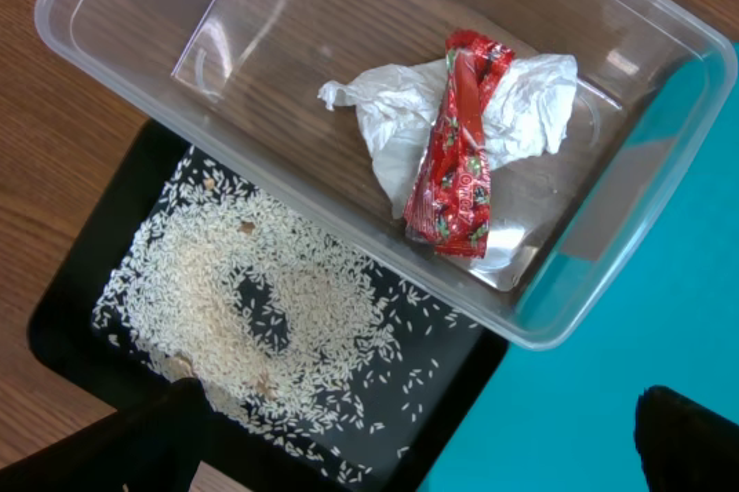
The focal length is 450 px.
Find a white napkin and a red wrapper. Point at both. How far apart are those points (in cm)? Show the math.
White napkin: at (393, 94), depth ≈ 26.0 cm
Red wrapper: at (448, 201), depth ≈ 26.7 cm
Offset in the image plane ≈ 7.0 cm
Depth offset = 26.7 − 26.0 = 0.7 cm
Total distance = √(offset in the image plane² + depth offset²) = √(7.0² + 0.7²) = 7.0 cm
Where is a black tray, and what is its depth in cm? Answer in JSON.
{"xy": [112, 376], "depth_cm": 31.2}
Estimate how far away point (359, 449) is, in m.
0.326
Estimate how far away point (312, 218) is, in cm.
23.3
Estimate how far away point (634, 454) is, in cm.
32.6
